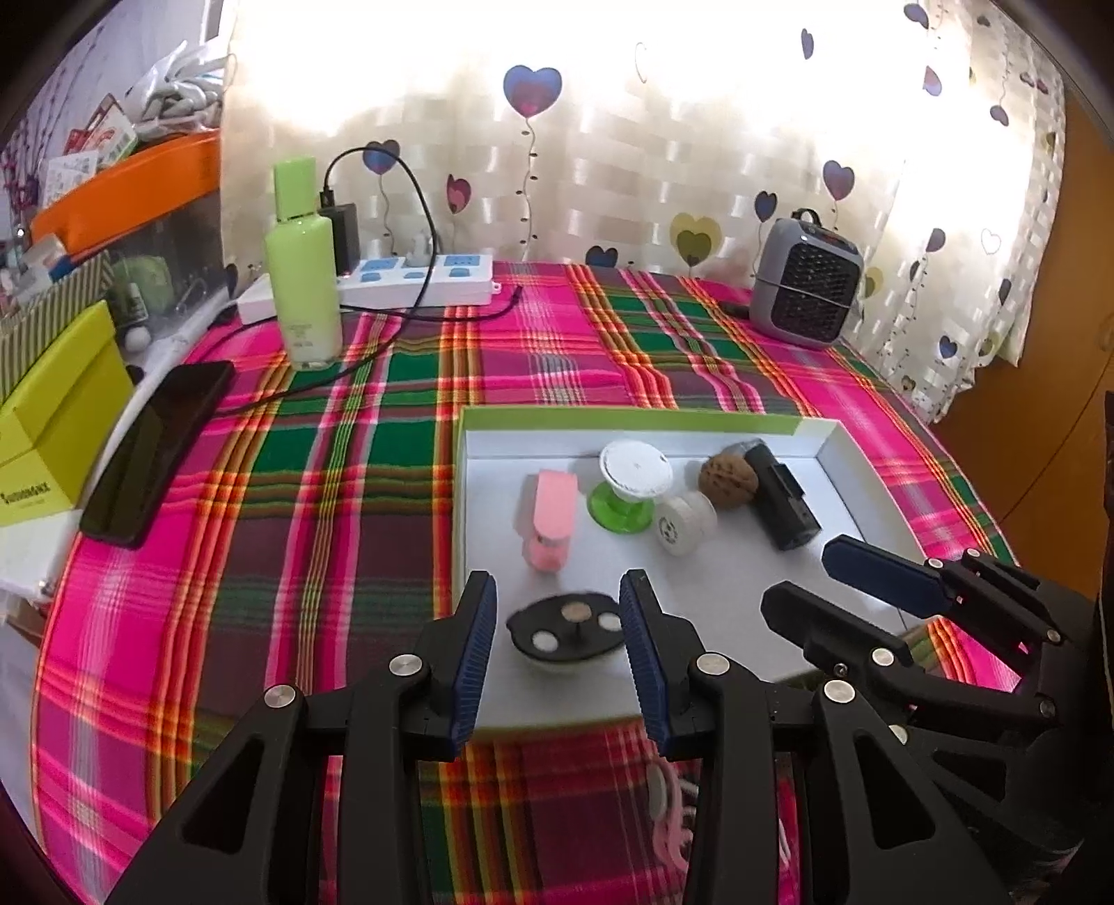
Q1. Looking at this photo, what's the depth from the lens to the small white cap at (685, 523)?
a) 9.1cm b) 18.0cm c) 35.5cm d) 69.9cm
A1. b

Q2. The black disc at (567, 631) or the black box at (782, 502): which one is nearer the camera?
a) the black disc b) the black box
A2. a

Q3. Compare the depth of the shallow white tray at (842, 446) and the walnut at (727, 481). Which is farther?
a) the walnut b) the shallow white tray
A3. b

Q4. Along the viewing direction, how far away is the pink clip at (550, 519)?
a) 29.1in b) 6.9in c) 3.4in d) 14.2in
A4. b

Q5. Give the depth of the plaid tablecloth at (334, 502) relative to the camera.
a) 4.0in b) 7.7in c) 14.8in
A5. b

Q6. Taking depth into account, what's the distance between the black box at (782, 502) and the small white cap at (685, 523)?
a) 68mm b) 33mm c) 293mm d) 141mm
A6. a

